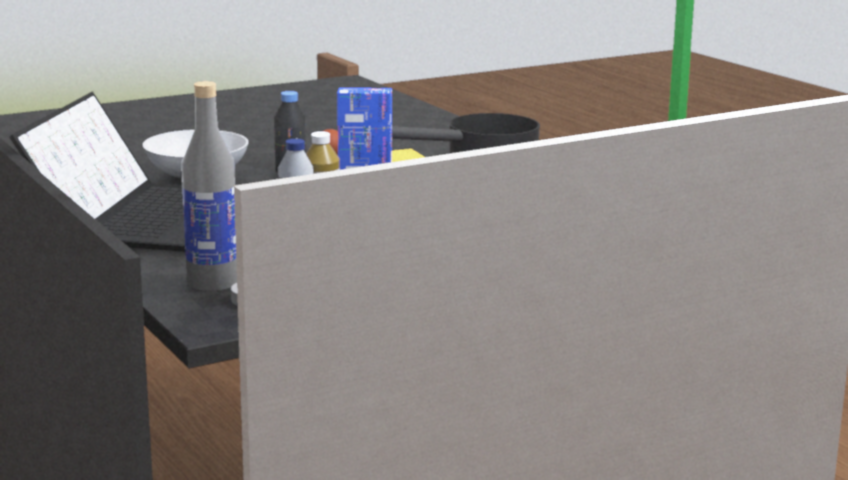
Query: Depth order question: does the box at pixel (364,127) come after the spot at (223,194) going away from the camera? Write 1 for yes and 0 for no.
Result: 1
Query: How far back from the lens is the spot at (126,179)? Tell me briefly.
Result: 2.51 m.
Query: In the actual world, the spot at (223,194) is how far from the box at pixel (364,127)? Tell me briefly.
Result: roughly 0.47 m
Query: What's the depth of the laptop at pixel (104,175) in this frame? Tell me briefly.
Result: 2.45 m, roughly.
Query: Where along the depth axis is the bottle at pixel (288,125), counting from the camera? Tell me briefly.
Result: That's 2.66 m.
